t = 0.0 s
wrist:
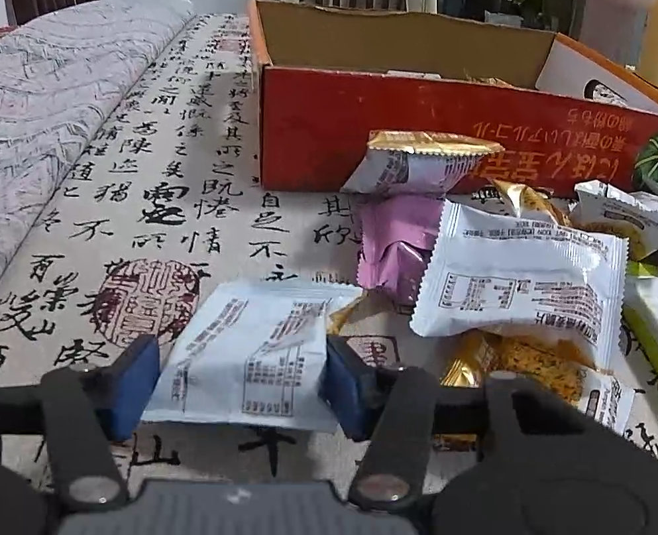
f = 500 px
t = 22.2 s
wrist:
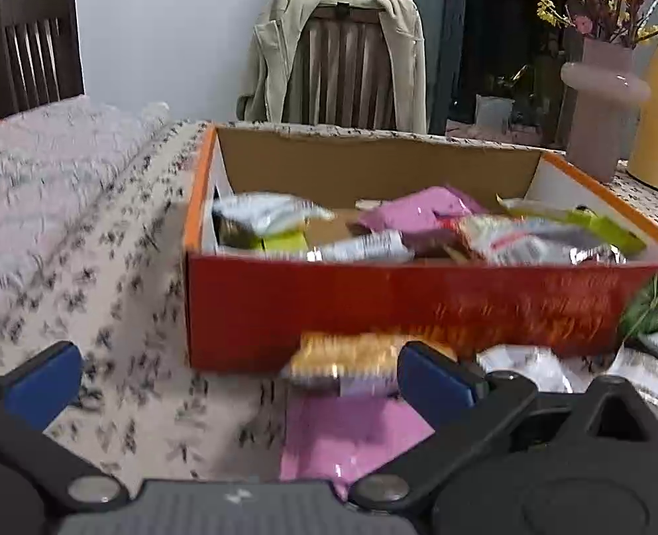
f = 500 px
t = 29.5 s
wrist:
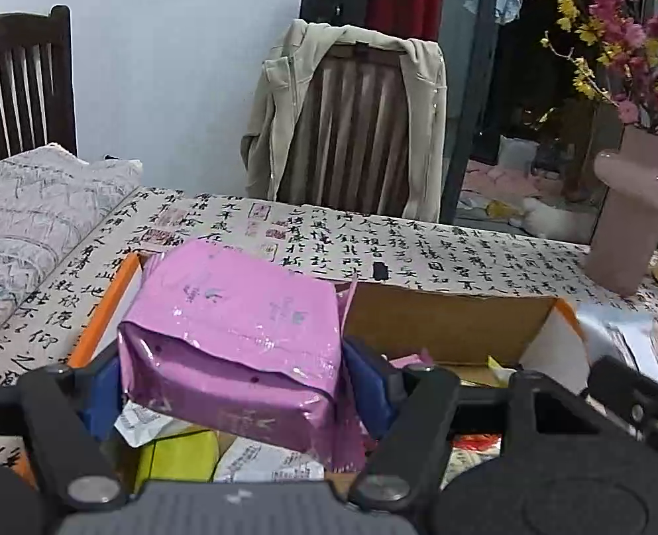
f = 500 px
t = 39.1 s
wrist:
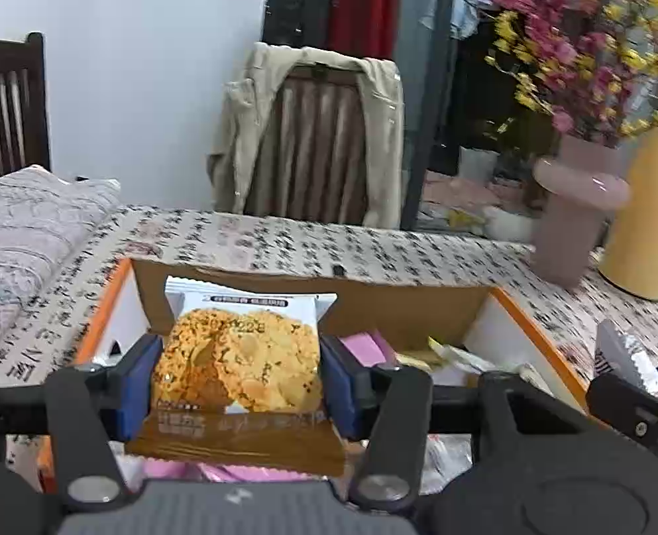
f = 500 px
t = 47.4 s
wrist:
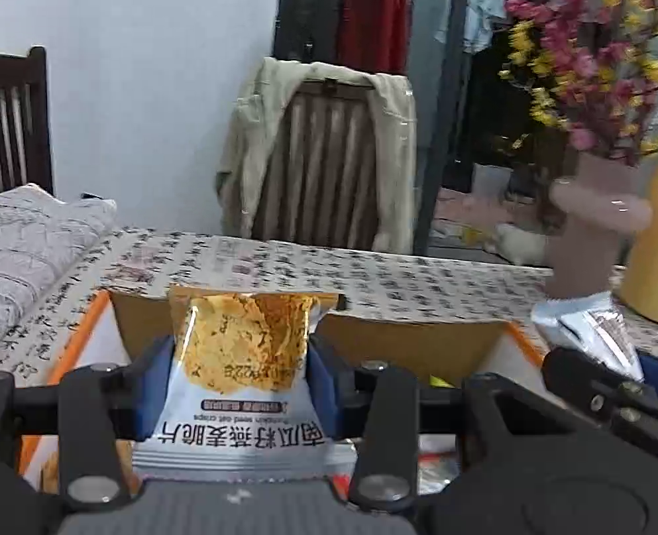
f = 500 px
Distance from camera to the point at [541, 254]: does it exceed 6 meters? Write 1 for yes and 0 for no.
0

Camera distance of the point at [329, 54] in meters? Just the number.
1.51

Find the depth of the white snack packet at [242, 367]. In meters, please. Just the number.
0.13

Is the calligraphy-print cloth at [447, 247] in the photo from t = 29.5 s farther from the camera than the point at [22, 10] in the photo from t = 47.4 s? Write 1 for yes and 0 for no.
0

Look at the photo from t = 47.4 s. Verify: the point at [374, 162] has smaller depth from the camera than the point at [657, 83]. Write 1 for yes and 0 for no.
0

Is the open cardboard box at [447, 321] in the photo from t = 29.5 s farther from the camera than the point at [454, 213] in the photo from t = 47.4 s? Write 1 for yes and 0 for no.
0

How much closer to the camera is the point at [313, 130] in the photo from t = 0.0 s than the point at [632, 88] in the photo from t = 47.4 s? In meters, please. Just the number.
0.22

